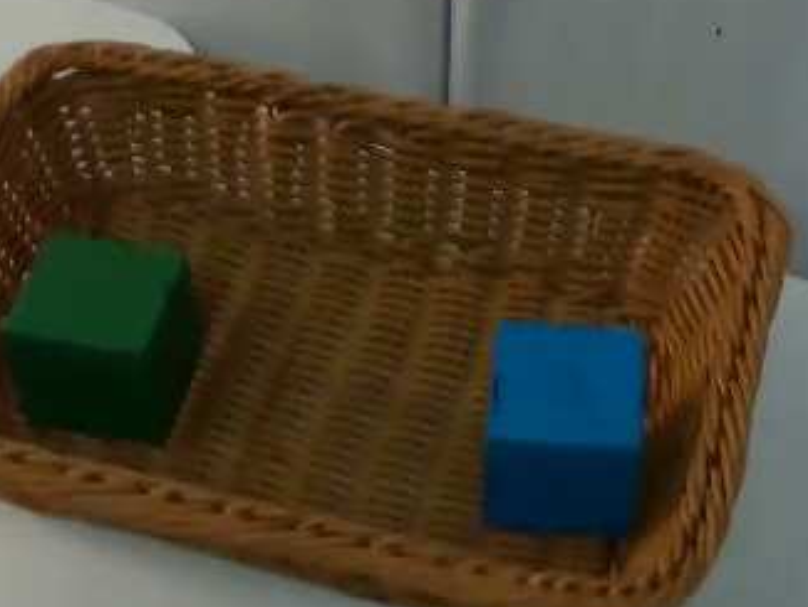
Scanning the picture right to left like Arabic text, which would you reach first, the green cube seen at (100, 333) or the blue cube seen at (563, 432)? the blue cube
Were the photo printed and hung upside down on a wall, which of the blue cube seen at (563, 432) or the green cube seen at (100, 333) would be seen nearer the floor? the green cube
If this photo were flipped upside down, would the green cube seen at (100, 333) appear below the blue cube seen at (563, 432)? yes
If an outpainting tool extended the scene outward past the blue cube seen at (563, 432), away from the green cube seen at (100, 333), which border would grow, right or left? right
